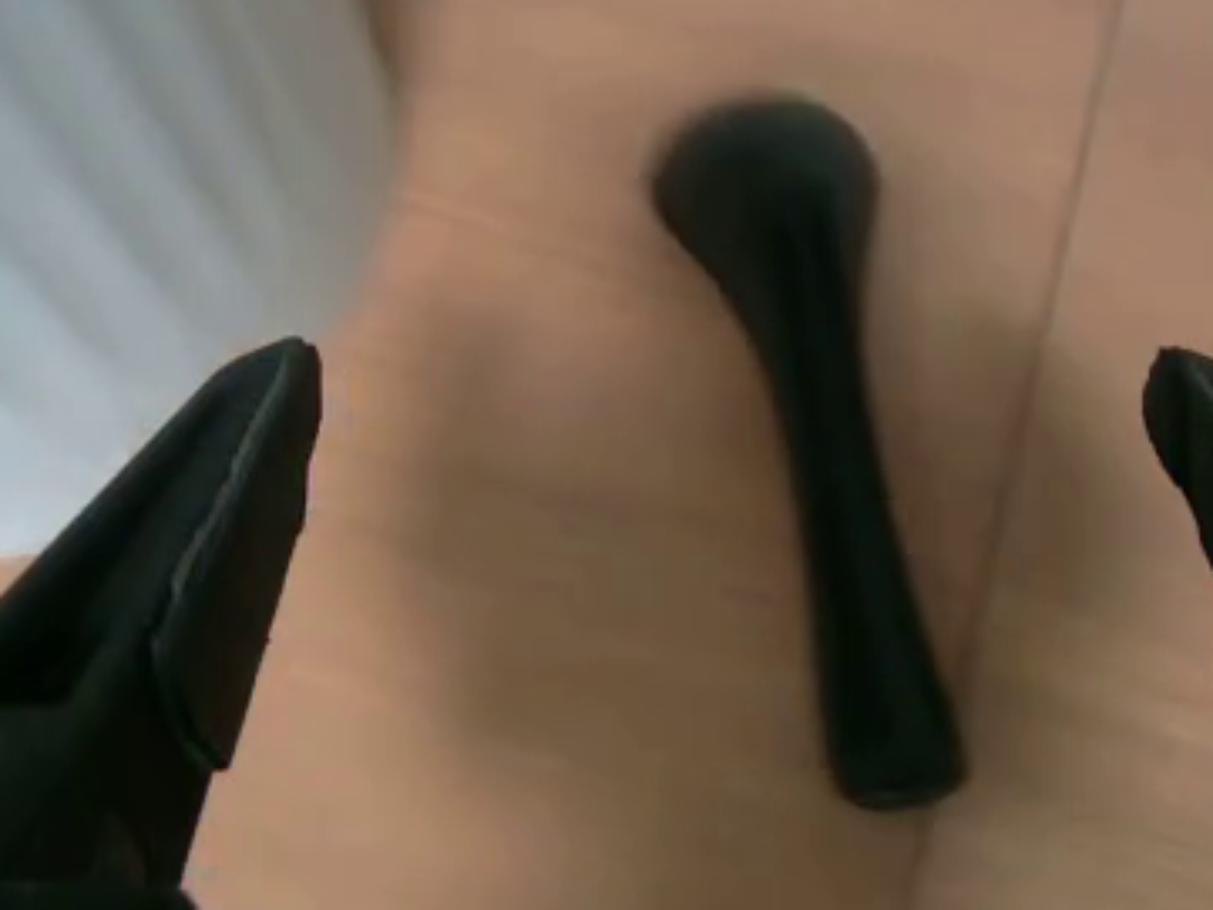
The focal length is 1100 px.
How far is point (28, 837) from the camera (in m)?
0.065
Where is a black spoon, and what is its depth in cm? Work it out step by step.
Location: (808, 441)
Edge pixels: (737, 102), (952, 792)
Size in pixels = √((952 - 737)² + (792 - 102)²) = 723 px
Real size ≈ 13.3 cm
Distance from the camera = focal length · real size / size in pixels = 1100 · 13.3 / 723 = 20.2 cm
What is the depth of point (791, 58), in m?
0.253
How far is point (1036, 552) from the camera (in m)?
0.192
